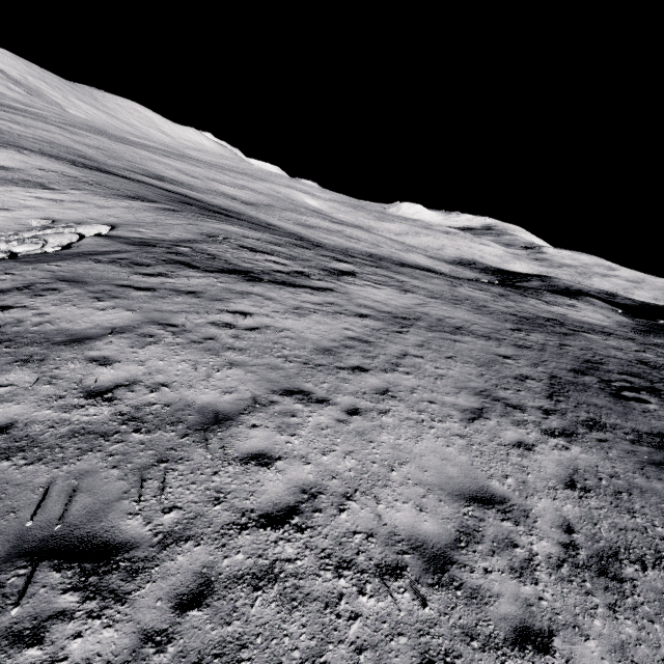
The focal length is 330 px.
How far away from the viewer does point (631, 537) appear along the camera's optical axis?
18.5ft

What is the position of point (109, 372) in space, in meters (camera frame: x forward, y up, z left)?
(6.58, -0.81, 4.41)

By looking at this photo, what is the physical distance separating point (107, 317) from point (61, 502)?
552cm

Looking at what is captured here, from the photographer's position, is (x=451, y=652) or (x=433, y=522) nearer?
(x=451, y=652)

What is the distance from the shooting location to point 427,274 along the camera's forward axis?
29.1m

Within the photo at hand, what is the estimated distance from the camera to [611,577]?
16.2ft

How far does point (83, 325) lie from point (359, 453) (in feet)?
23.9

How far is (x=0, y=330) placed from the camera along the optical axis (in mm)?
7641

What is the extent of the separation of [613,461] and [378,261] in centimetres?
2181

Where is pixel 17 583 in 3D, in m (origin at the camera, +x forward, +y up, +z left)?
(3.31, -2.51, 3.14)

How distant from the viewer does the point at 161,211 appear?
77.3 ft

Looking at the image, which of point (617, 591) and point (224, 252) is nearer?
point (617, 591)

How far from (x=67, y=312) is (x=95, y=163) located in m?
55.7

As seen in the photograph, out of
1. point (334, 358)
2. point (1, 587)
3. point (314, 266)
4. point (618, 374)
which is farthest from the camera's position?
point (314, 266)

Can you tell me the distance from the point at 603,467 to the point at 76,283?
1462cm

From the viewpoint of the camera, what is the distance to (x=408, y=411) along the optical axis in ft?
24.7

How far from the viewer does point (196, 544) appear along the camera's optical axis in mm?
4016

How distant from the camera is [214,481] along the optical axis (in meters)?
4.80

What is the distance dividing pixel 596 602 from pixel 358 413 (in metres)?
4.39

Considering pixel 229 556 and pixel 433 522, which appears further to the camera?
pixel 433 522

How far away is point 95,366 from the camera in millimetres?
6660

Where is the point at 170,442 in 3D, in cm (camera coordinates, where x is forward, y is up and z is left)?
(531, -177, 258)

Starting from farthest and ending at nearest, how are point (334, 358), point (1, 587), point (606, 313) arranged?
1. point (606, 313)
2. point (334, 358)
3. point (1, 587)
